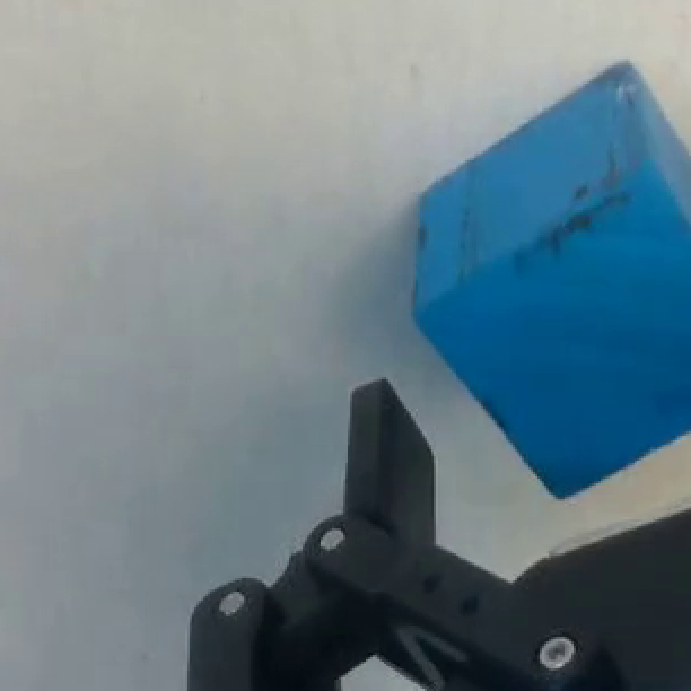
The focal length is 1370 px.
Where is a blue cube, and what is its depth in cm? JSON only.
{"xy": [588, 294], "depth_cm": 23.2}
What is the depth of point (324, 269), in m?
0.288
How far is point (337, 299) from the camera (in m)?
0.292
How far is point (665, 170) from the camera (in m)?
0.225
